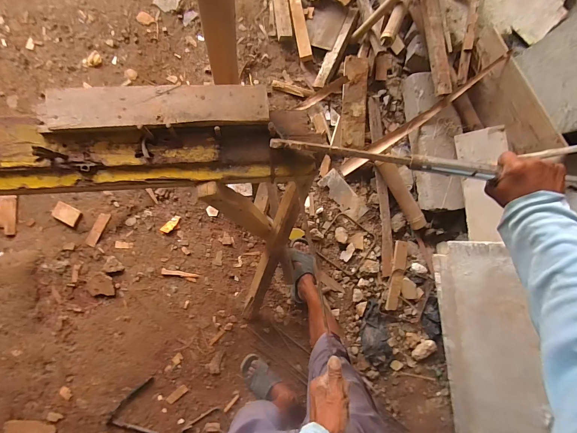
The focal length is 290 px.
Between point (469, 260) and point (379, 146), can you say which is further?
point (379, 146)

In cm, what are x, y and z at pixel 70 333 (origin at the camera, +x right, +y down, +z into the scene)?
(-82.1, 44.1, 111.2)

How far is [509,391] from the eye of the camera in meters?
1.059

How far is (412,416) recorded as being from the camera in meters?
1.299

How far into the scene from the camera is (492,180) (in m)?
0.479

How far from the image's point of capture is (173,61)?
127.4cm

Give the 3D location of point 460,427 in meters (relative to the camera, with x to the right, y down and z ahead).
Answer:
(0.735, 0.900, 1.258)

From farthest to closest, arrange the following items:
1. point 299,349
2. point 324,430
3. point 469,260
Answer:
point 299,349
point 469,260
point 324,430

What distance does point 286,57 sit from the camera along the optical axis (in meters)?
1.313

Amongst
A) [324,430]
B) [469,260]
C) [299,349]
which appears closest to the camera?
[324,430]

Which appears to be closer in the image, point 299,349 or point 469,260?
point 469,260

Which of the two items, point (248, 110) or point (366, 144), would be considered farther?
point (366, 144)

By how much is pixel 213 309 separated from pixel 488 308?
1065mm

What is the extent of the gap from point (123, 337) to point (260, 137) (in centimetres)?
109.2

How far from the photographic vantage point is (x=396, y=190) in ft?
4.107

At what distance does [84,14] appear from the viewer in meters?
1.239

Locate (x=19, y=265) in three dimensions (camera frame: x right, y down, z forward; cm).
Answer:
(-100.7, 18.5, 110.4)

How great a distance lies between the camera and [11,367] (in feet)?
3.515

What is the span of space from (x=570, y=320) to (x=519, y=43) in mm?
1426

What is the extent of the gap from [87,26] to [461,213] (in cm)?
179.5

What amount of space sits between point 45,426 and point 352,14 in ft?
6.678

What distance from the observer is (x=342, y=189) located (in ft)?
4.277

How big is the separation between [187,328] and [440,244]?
3.828 feet
